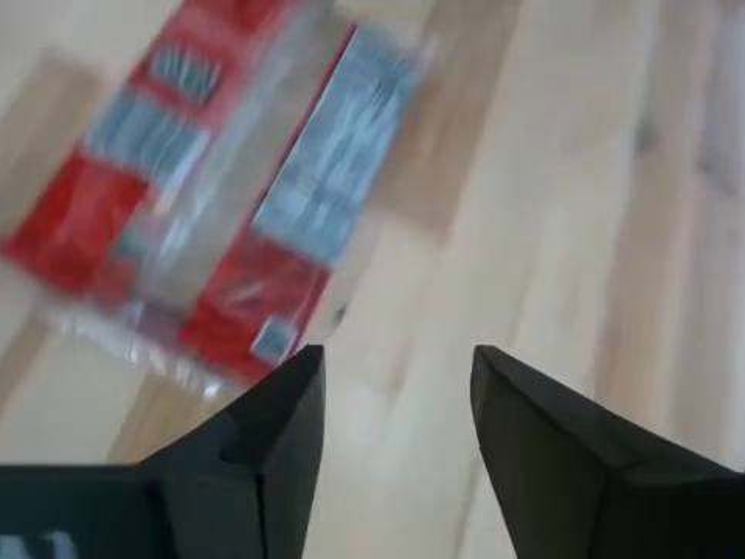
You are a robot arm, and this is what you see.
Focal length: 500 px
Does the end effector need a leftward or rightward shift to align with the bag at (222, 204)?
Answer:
Left
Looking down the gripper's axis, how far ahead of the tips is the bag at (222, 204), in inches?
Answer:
3.3 inches
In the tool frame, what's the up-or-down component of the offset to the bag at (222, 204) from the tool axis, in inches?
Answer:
Up: 0.7 inches
